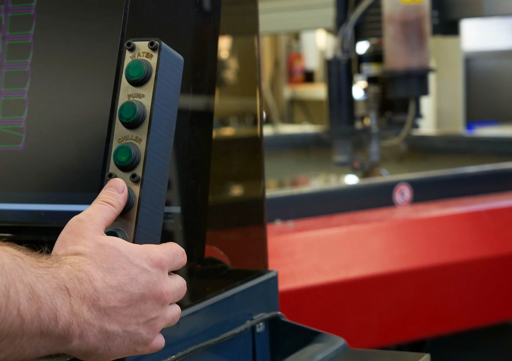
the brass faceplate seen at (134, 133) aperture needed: 30 mm.
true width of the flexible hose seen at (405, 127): 17 mm.
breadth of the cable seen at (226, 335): 7 mm.
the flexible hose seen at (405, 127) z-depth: 1829 mm.
